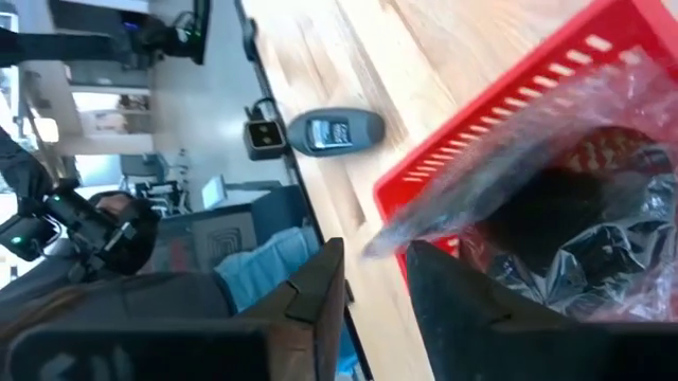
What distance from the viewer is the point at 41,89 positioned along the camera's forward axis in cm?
372.6

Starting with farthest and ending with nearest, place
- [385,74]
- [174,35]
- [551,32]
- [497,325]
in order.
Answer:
[174,35], [385,74], [551,32], [497,325]

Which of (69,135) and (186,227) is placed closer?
(186,227)

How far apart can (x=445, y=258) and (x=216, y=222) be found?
1332mm

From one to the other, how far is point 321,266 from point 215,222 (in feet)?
4.34

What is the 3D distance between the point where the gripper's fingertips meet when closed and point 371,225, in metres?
0.21

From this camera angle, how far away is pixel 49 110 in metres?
3.72

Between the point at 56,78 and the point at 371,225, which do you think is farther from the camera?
the point at 56,78

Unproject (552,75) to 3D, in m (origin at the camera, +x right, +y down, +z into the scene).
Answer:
(0.081, -0.046, 0.131)

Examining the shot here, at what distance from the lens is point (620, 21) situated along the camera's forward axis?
4.39 inches

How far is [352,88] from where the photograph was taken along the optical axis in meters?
0.32

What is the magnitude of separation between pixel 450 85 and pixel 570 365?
21.4cm

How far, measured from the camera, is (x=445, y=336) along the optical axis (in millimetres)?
76

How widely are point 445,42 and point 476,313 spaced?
8.25 inches

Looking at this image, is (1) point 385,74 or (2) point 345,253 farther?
(2) point 345,253

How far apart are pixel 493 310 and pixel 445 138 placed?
0.11 meters

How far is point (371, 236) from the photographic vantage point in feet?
1.06

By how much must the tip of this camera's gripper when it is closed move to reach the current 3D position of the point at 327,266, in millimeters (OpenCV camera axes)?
(-14, -1, -26)

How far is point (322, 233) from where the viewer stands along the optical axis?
409mm

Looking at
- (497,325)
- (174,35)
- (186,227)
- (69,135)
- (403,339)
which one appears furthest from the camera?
(69,135)

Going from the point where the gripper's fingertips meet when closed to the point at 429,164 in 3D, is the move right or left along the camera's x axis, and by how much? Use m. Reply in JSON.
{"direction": "right", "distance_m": 0.036}

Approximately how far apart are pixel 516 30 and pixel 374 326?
0.28m

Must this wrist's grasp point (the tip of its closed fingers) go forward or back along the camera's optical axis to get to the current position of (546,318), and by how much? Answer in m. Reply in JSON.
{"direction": "back", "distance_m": 0.051}

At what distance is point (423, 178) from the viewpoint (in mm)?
193

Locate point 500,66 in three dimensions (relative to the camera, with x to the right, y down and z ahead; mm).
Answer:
(91, -74, 196)

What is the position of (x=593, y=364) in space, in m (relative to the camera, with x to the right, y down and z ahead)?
(0.027, 0.019, 0.037)

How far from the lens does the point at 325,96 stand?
36.6cm
